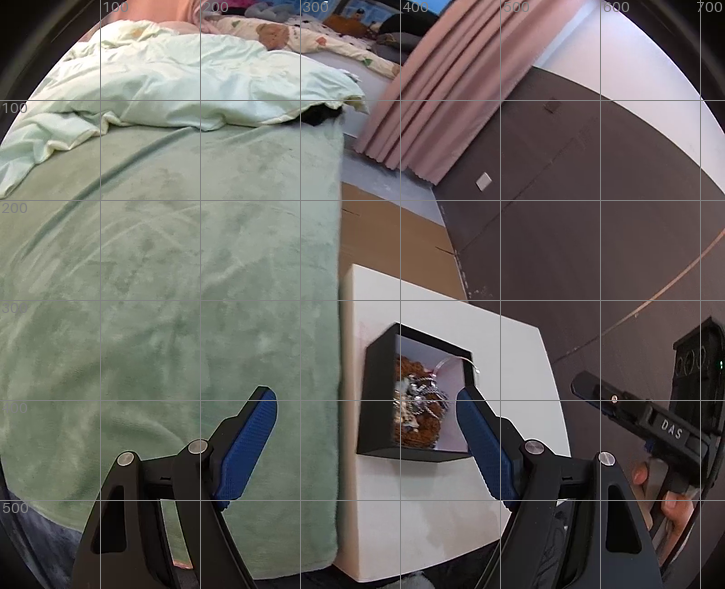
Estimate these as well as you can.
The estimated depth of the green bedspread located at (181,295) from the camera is 0.226 m.
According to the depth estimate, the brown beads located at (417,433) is 0.236 m from the camera.
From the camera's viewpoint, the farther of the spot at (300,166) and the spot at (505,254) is the spot at (505,254).
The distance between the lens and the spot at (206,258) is 0.260 m.
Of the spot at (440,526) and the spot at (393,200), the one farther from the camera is the spot at (393,200).
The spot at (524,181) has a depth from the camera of 1.014 m.
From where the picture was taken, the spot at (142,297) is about 0.203 m away.
